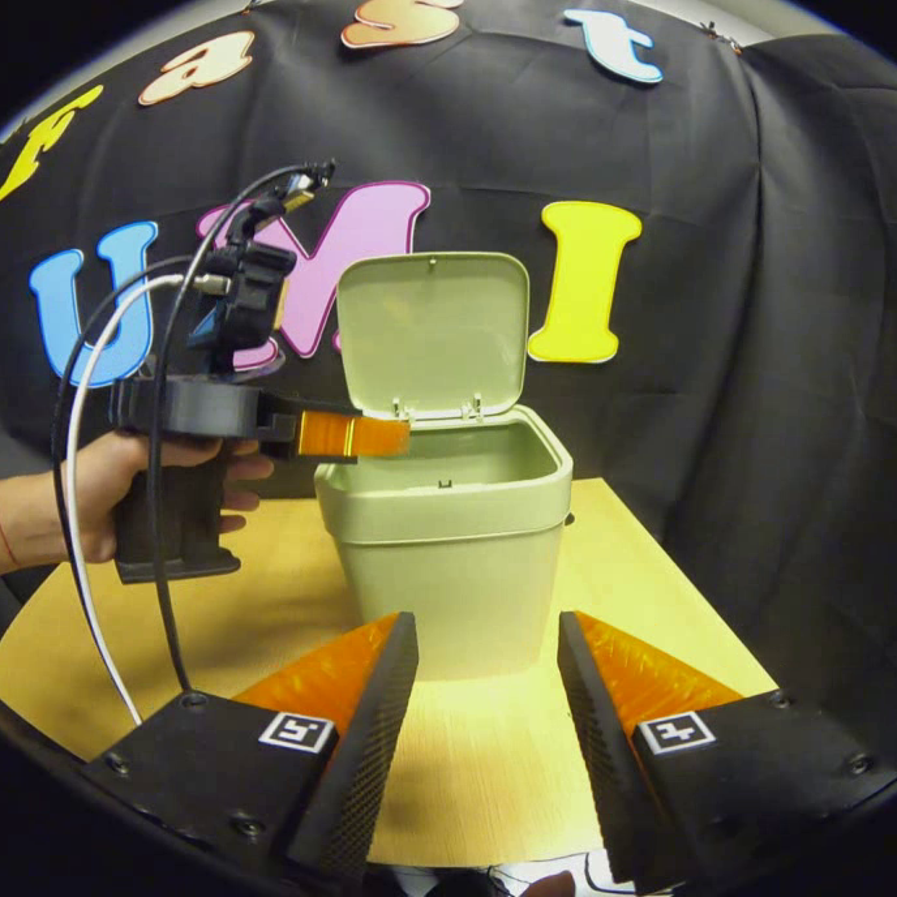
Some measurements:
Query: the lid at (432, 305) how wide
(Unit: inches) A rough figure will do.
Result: 8 in
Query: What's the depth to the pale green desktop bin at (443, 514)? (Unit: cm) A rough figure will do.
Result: 28 cm
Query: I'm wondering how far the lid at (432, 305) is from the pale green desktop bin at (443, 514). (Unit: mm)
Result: 242 mm
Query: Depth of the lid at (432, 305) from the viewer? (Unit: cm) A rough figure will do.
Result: 40 cm
